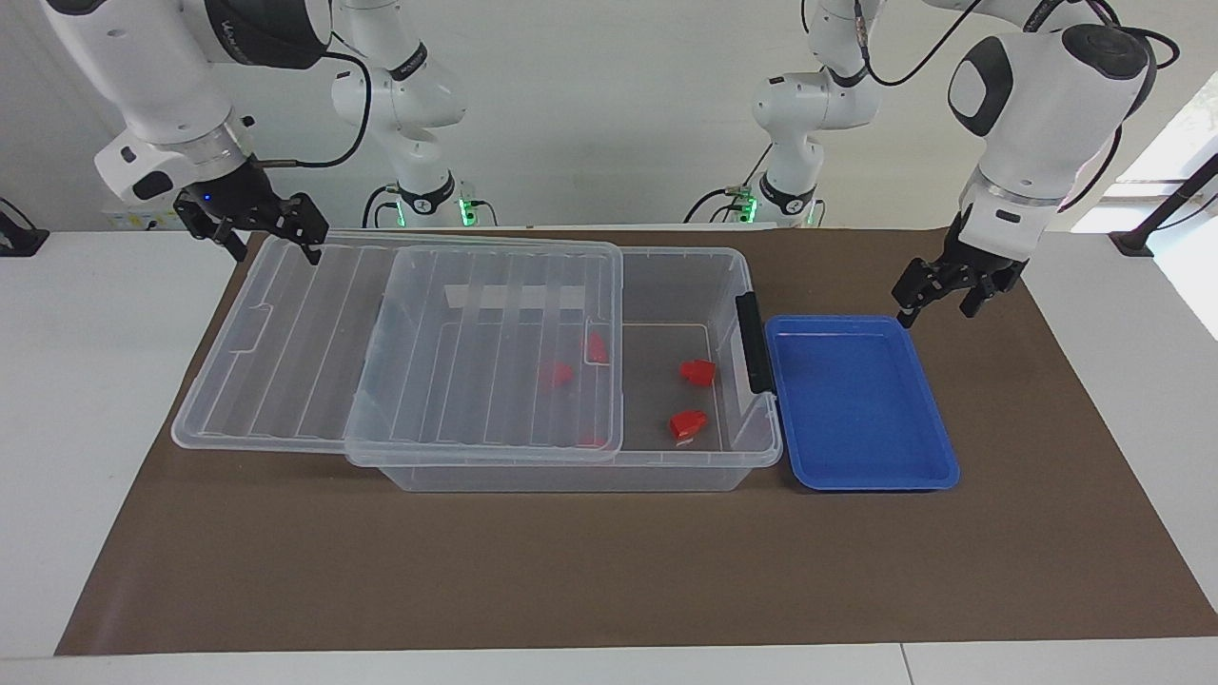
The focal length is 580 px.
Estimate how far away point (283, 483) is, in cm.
90.8
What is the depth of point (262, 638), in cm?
78.2
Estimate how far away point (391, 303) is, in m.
0.897
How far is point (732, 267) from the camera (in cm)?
98.6
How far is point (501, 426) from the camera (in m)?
0.774
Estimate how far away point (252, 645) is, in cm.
77.6
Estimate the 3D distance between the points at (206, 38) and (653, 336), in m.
0.762
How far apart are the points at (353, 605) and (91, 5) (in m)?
0.720
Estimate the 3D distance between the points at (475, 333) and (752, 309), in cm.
42.4
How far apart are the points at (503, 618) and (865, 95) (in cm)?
109.8
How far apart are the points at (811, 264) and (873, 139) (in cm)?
90.4
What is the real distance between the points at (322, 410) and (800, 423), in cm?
73.2
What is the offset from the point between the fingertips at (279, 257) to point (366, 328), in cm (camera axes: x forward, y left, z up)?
12.9, -5.6, -8.6
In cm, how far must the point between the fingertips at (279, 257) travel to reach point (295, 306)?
16.9
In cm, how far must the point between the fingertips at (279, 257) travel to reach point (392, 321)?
18.7
